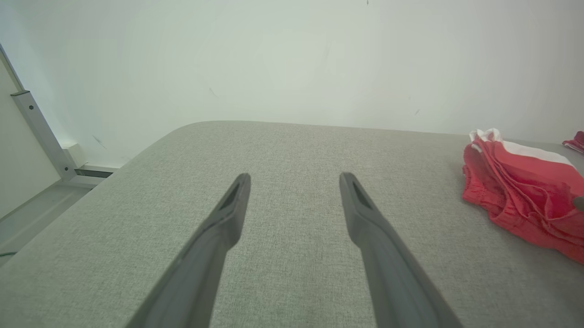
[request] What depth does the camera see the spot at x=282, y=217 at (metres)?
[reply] 0.248 metres.
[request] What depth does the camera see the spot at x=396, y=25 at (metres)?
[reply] 0.525 metres.
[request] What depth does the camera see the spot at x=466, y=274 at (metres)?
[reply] 0.199 metres.
